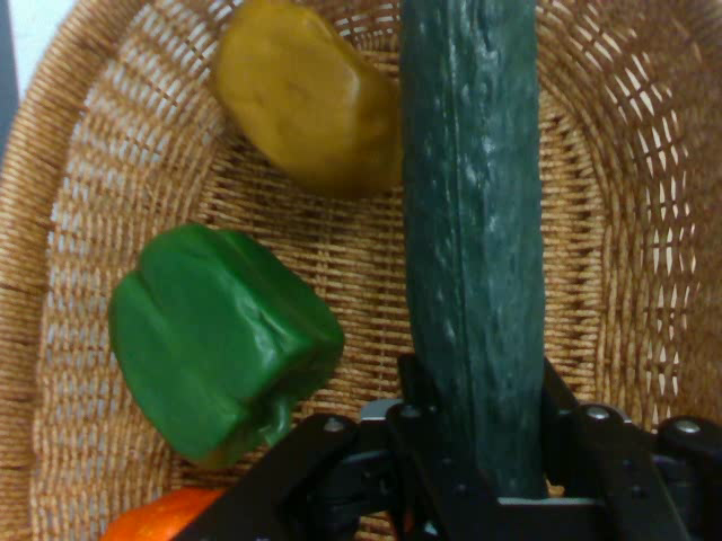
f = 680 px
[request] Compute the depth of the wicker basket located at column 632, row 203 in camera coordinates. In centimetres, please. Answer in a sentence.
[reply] The wicker basket located at column 632, row 203 sits 25.8 cm from the camera.
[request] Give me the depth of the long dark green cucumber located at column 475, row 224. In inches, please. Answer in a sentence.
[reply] From the viewpoint of this photo, the long dark green cucumber located at column 475, row 224 is 5.7 in away.
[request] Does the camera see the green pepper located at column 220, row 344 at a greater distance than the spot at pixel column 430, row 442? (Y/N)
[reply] Y
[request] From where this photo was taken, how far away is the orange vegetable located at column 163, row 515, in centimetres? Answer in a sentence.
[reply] Looking through the camera, the orange vegetable located at column 163, row 515 is about 25.2 cm away.
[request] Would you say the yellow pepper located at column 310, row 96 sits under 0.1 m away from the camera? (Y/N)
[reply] N
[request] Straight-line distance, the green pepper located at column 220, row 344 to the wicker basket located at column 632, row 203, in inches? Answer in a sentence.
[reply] From the green pepper located at column 220, row 344 to the wicker basket located at column 632, row 203 it is 6.3 in.
